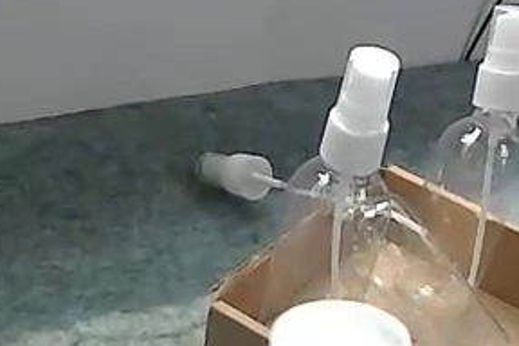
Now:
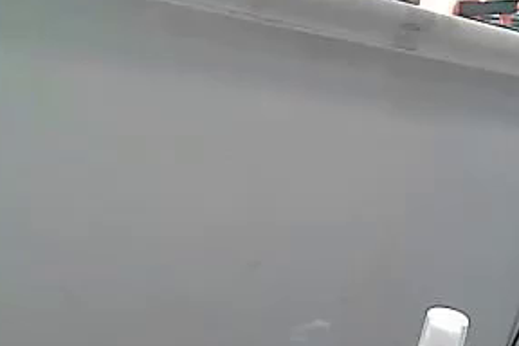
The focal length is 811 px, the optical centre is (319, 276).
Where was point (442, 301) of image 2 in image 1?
[390, 10]
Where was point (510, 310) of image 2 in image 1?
[468, 18]
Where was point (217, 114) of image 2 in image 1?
out of view
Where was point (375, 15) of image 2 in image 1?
out of view
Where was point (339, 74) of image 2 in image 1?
out of view
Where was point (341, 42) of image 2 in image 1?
out of view
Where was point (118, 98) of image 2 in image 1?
out of view
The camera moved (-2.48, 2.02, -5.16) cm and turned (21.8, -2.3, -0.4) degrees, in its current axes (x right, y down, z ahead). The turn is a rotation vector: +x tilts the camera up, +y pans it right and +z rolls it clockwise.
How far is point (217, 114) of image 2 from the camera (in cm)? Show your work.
Match in image 1: out of view, so can't triangulate
Depth ~ 50.2 cm
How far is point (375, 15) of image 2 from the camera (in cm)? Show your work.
Match in image 1: out of view, so can't triangulate
Depth ~ 52.4 cm
